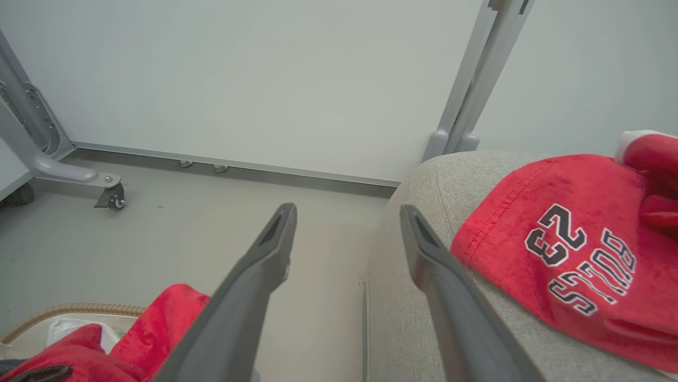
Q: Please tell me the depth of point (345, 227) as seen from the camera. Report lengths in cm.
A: about 69.3 centimetres
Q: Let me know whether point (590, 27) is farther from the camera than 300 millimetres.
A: yes
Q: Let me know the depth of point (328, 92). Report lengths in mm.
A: about 566 millimetres
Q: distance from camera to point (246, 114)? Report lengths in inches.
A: about 24.4 inches
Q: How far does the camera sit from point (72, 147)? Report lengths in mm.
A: about 750 millimetres
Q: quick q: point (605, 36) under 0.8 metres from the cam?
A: yes
